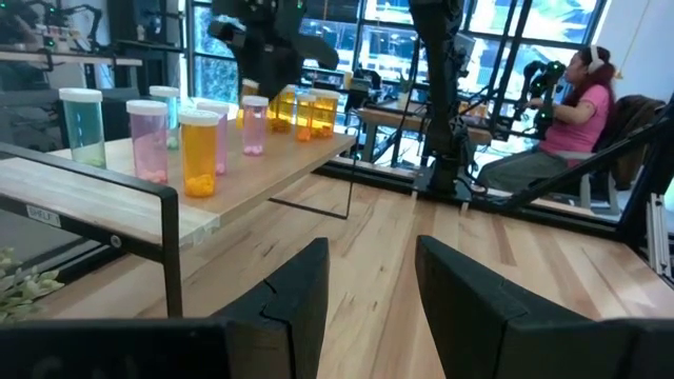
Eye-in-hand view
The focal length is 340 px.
How far to the left or right of where the gripper is pointing is the white cap located at <78, 95>? Answer in mm.
Answer: Left by 210 millimetres
The gripper needs to line up with the pink bottle located at <149, 111>; what side-to-side move does that take? Answer in mm.
Answer: Left by 150 millimetres
Along the gripper's forward direction, how far do the fingertips have left to the white cap located at <78, 95>? Answer in mm.
Answer: 169 millimetres
